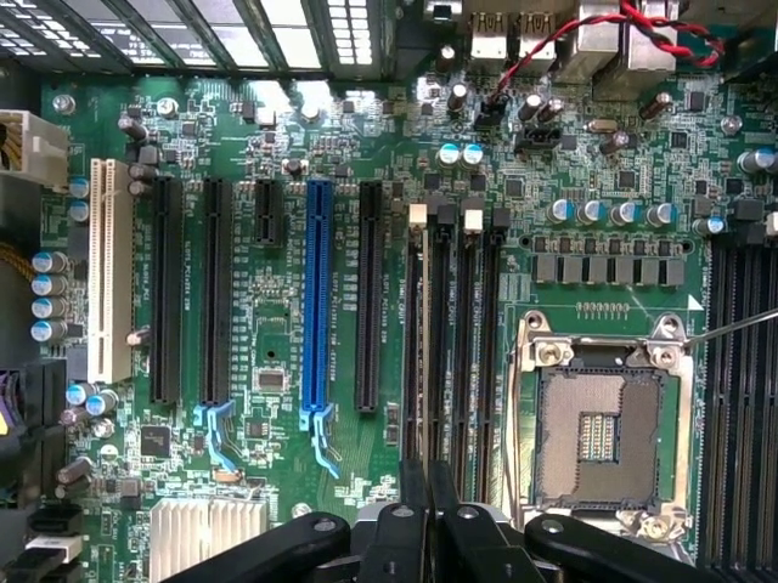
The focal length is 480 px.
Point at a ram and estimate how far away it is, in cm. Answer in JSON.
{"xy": [422, 352], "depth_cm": 19.4}
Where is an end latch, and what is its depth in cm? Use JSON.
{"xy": [419, 218], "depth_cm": 17.8}
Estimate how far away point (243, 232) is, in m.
0.197
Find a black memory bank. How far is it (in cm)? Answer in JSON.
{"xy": [468, 341], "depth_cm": 19.6}
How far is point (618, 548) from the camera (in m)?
0.088
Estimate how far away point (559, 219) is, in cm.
18.9
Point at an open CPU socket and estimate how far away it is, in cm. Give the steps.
Pixel: (602, 439)
Edge pixels: (533, 426), (690, 429)
Span in the image = √((690 - 533)² + (429 - 426)²) = 157 px
Real span ≈ 6.6 cm
Distance = focal length · real span / span in the image = 480 · 6.6 / 157 = 20.2 cm
